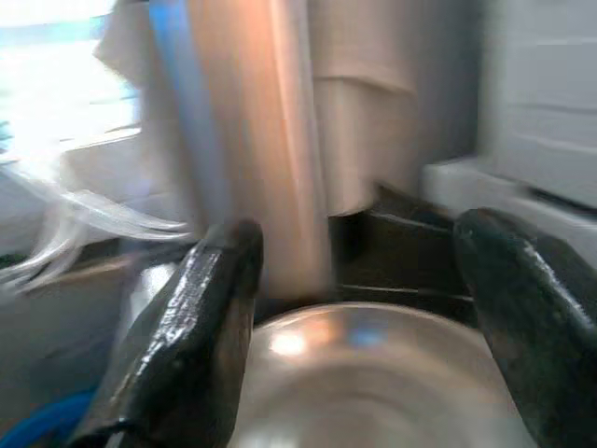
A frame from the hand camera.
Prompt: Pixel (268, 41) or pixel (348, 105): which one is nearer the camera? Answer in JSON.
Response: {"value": "pixel (268, 41)"}

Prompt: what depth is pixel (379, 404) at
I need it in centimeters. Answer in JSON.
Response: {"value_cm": 19.9}

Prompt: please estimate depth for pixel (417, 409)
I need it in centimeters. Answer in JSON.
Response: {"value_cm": 18.9}

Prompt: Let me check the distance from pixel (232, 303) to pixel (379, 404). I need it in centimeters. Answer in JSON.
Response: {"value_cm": 16.9}

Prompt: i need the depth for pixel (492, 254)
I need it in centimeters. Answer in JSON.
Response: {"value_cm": 7.8}

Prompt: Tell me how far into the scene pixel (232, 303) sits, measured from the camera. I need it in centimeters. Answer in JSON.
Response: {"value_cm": 6.4}

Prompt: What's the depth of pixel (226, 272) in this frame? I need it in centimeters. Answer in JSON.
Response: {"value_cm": 6.6}

